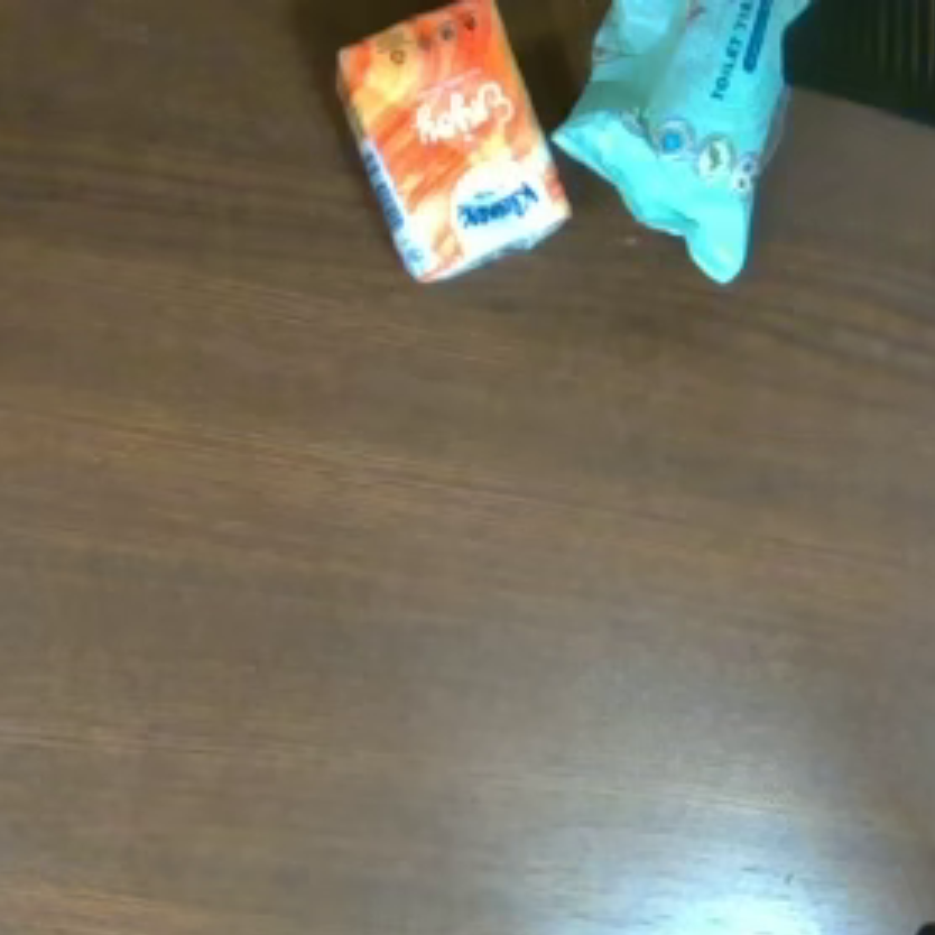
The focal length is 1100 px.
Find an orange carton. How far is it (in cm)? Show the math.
Position in the image: (435, 95)
Opposite edges: (367, 171), (531, 109)
Apparent size = √((531 - 367)² + (171 - 109)²) = 175 px
Real size ≈ 5.5 cm
Depth = focal length × real size / apparent size = 1100 × 5.5 / 175 = 34.6 cm
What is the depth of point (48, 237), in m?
0.35
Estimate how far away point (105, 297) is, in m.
0.36
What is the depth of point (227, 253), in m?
0.36
